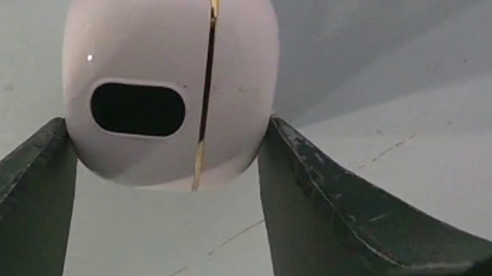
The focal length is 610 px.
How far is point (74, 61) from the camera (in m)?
0.120
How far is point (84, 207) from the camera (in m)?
0.167
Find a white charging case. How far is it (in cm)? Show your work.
Position in the image: (170, 26)
Edges: (62, 74), (276, 74)
Span in pixels = 276 − 62 = 214 px
Actual span ≈ 4.3 cm
Distance from the camera = focal length × actual span ÷ span in pixels = 610 × 4.3 ÷ 214 = 12.3 cm
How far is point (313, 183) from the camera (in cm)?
9.9
